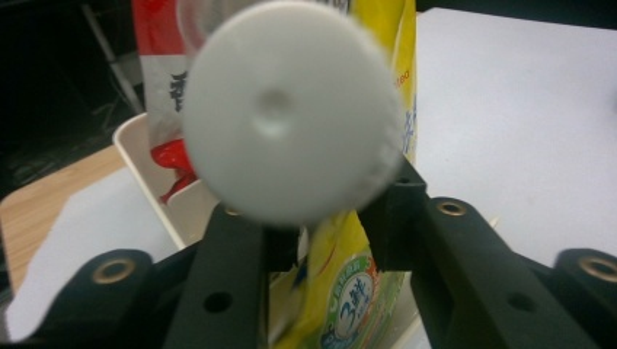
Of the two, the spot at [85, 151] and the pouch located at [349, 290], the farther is the spot at [85, 151].
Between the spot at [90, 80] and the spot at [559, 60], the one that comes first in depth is the spot at [559, 60].
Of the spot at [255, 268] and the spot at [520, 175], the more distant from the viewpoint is the spot at [520, 175].
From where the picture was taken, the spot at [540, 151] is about 12.0 inches away.
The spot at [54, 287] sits 9.9 inches from the camera.
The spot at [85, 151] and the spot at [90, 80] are 15.2 inches apart.
